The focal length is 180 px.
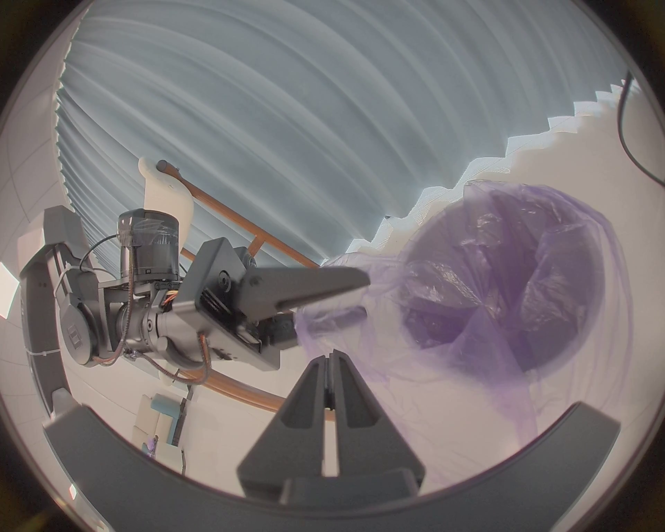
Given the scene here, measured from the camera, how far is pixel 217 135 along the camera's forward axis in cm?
54.6

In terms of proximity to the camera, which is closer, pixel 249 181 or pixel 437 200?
pixel 437 200

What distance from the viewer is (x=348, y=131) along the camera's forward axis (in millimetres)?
463

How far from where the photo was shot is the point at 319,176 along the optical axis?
1.938ft

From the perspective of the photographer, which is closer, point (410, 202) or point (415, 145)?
point (415, 145)

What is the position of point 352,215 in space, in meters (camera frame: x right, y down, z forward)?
(0.079, -0.188, 0.662)

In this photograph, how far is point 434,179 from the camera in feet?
1.77

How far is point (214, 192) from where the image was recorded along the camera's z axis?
0.67 metres

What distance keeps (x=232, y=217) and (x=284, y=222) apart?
11.16 inches

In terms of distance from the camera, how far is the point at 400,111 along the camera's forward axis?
394 mm

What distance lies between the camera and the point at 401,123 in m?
0.43

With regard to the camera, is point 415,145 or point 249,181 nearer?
point 415,145

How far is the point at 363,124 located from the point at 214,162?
0.58 m

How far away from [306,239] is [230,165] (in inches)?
17.46

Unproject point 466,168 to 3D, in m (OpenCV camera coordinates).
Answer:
(0.468, -0.338, 0.487)

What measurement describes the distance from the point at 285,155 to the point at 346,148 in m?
0.20

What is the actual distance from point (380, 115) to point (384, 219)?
1.243ft

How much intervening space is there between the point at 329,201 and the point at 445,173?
0.42 metres

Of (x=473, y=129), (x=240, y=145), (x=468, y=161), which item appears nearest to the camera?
(x=473, y=129)

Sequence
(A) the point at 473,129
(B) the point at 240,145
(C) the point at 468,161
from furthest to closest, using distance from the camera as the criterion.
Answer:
(B) the point at 240,145, (C) the point at 468,161, (A) the point at 473,129

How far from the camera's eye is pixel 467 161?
0.48 meters

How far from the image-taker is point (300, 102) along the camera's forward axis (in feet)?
1.30

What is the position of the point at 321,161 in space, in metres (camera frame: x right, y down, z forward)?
(-0.034, -0.360, 0.575)
